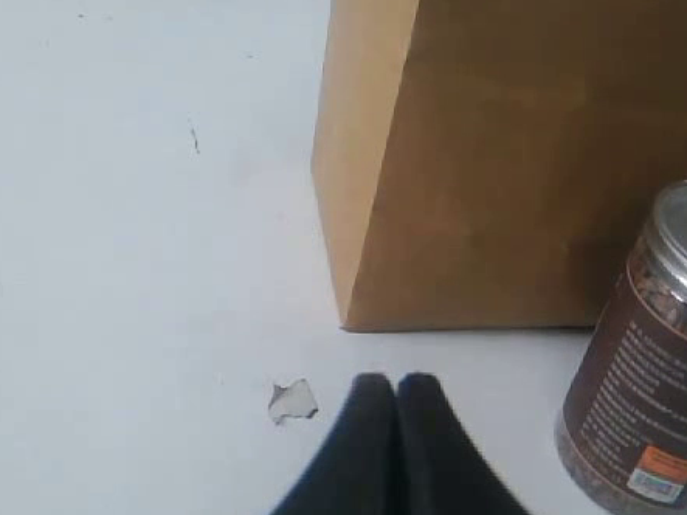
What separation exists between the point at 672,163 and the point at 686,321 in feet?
0.30

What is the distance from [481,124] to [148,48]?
36.4 cm

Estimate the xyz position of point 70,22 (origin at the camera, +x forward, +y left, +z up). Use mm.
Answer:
(591, 207, 179)

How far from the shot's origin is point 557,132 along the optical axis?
0.30 metres

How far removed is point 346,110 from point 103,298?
14.3 cm

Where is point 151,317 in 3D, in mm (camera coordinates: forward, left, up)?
(357, 88, -27)

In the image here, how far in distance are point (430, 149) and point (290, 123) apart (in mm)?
241

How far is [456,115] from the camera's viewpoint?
285 mm

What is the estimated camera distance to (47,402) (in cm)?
31.2

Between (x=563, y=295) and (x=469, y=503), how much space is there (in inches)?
11.71

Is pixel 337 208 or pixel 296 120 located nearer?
pixel 337 208

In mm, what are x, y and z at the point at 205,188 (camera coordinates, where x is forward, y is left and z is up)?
(444, 79, 40)

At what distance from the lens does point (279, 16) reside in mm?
670

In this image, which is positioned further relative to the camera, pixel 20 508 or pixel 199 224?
pixel 199 224

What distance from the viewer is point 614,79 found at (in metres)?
0.28

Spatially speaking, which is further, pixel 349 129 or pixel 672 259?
pixel 349 129

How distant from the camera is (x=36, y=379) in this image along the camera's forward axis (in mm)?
320

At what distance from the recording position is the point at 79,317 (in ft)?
1.15

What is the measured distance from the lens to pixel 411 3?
0.26m

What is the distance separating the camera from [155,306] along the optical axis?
36.2cm

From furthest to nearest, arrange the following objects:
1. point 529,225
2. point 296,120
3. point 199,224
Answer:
point 296,120, point 199,224, point 529,225

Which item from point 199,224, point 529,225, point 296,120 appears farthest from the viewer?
point 296,120
